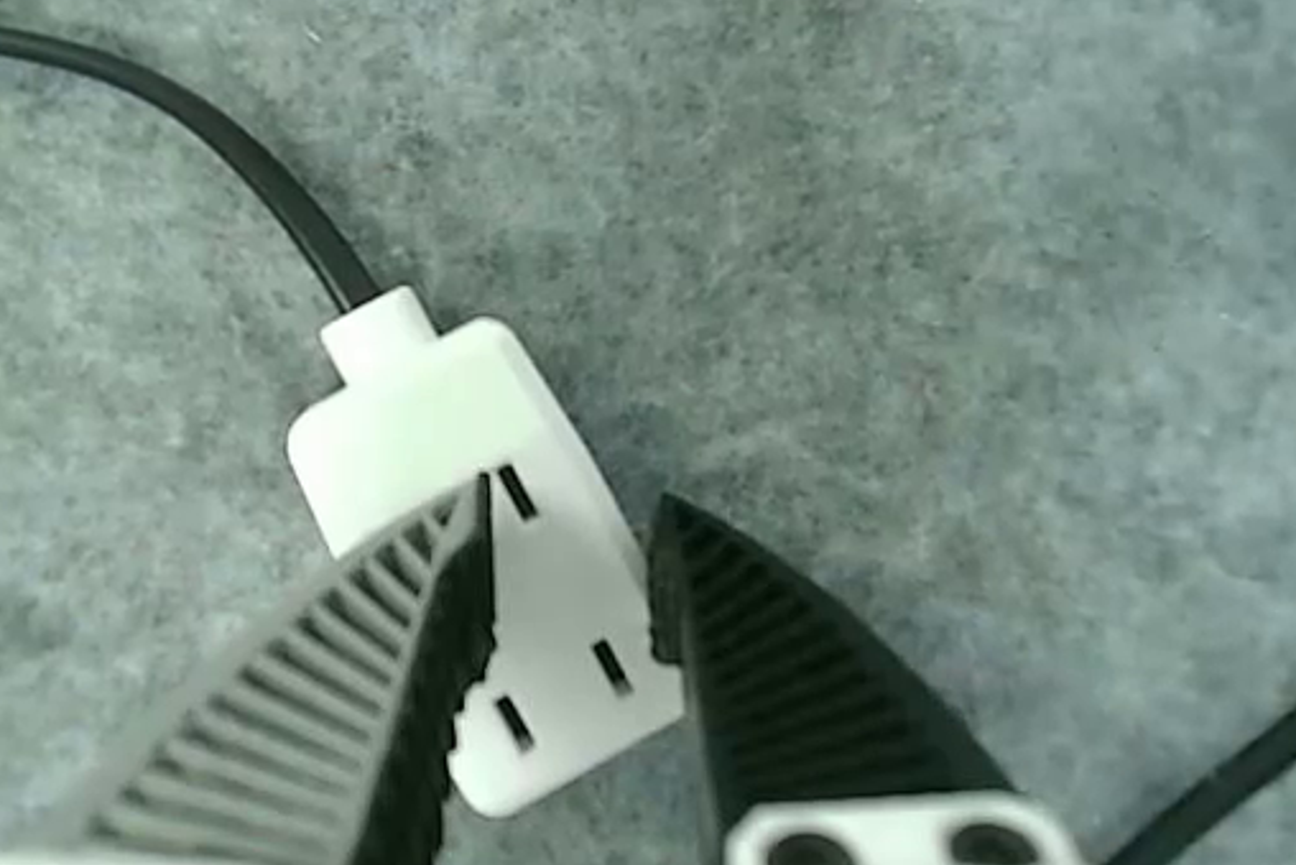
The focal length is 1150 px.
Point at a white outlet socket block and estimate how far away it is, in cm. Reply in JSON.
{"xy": [429, 409], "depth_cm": 12.7}
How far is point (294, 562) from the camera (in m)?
0.138
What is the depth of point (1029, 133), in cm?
15.1
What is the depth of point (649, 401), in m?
0.144
